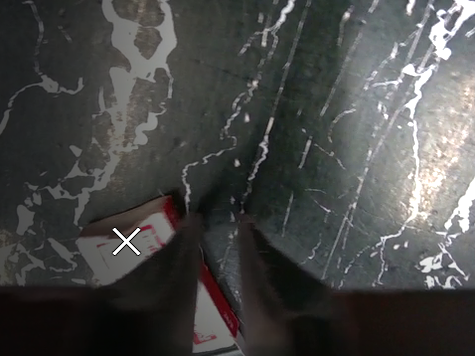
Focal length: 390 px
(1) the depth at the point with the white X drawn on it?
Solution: 14.6 centimetres
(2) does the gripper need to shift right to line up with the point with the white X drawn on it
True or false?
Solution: false
